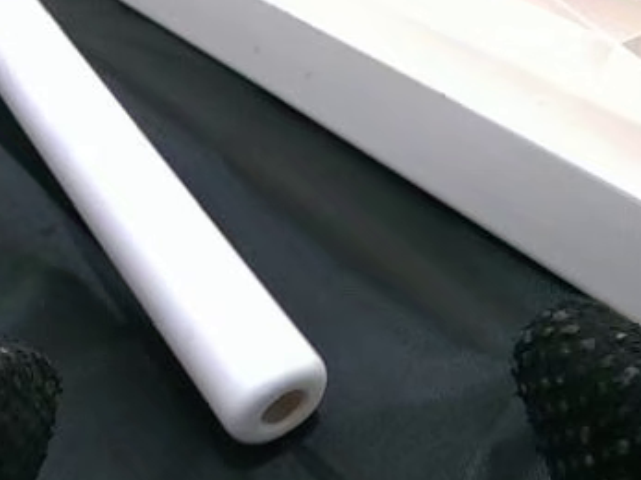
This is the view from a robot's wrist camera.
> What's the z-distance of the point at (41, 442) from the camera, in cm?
8.7 cm
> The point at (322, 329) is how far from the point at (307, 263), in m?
0.026 m
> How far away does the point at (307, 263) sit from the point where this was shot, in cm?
20.6 cm
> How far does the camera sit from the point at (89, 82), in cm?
23.2 cm
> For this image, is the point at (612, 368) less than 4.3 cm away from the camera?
No
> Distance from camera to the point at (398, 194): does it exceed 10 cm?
Yes
